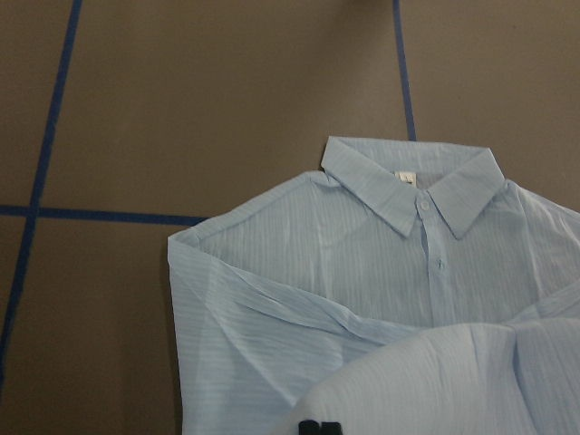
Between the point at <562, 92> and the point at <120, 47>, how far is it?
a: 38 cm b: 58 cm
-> b
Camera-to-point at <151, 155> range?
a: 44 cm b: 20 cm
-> a
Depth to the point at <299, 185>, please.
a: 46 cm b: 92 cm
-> a
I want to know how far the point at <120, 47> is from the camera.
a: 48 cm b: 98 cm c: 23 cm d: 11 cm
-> a
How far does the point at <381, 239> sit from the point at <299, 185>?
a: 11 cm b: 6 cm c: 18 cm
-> a
